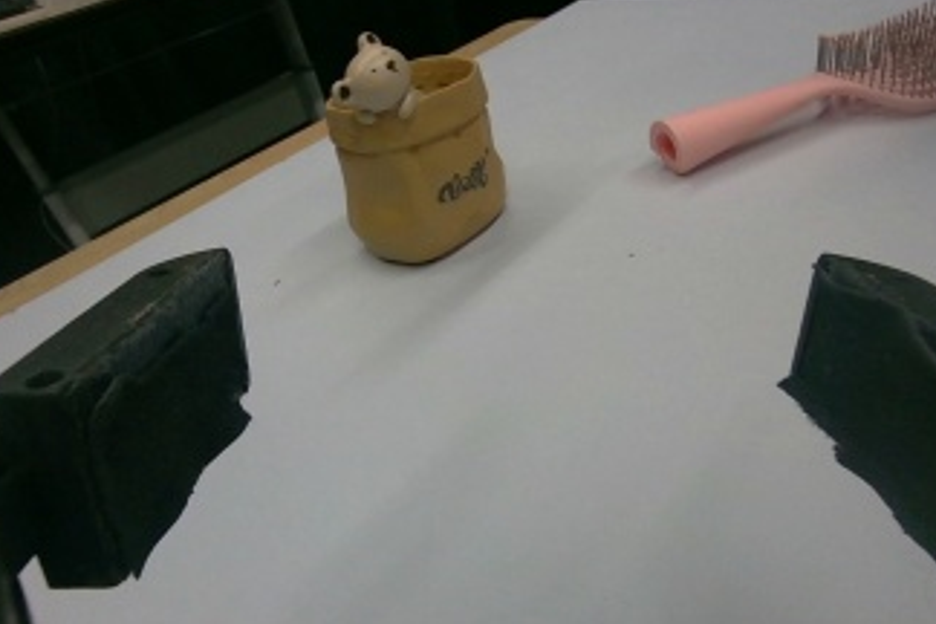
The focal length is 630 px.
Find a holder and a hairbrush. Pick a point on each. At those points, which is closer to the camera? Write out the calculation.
Holder: at (423, 163), depth ≈ 28.4 cm
Hairbrush: at (862, 79), depth ≈ 33.6 cm
Compare the depths: 28.4 < 33.6
Answer: holder
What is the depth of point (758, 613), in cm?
15.3
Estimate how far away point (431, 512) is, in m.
0.196
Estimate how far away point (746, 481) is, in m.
0.183
